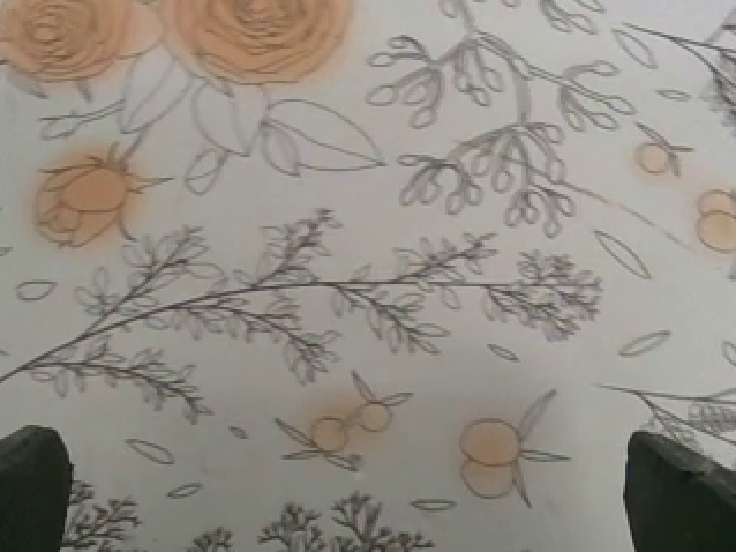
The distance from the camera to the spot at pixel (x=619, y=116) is 20 centimetres.
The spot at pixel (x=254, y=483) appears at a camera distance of 16 centimetres.
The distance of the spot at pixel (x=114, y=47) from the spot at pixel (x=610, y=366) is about 12 centimetres.
